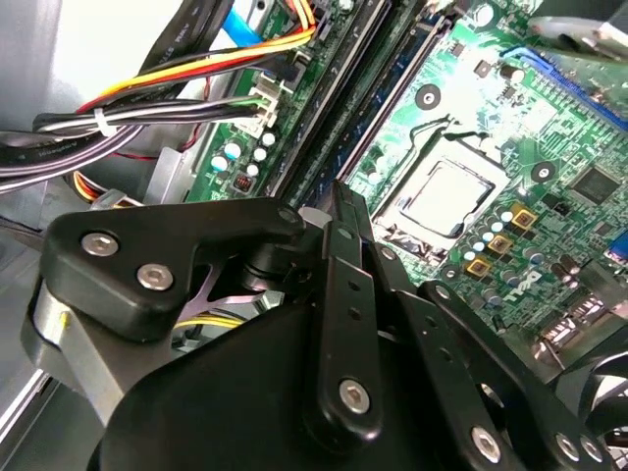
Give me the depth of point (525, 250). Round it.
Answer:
23 centimetres.
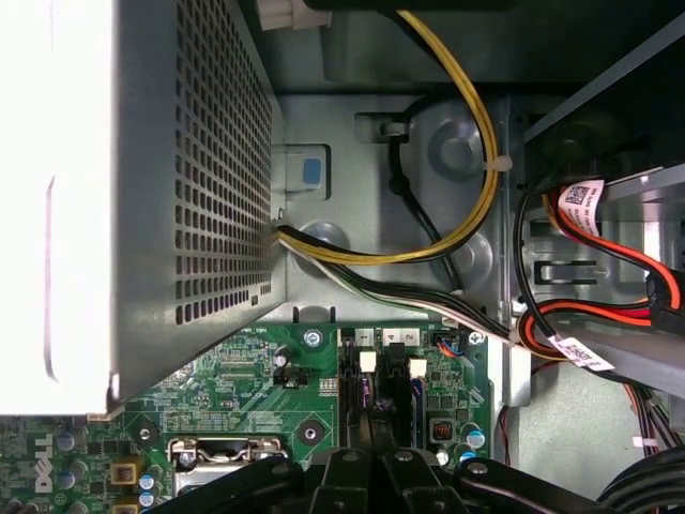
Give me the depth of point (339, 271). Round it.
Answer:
18 centimetres.
